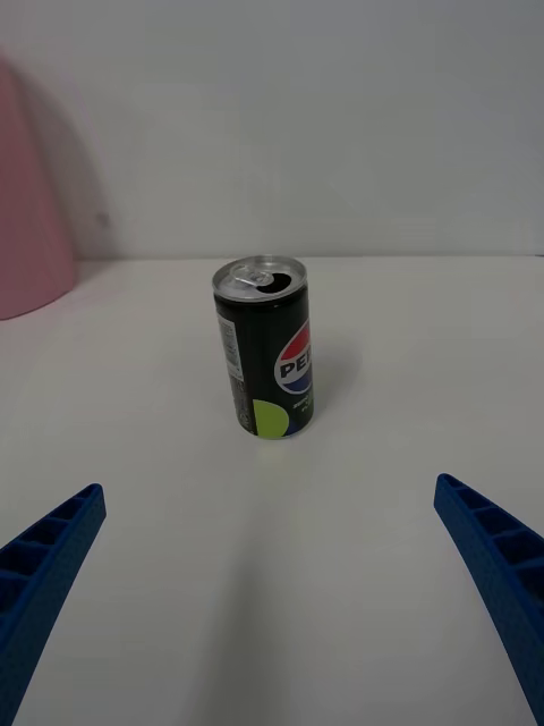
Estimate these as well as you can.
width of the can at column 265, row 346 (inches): 2.0
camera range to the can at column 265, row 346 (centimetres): 24.1
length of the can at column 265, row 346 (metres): 0.113
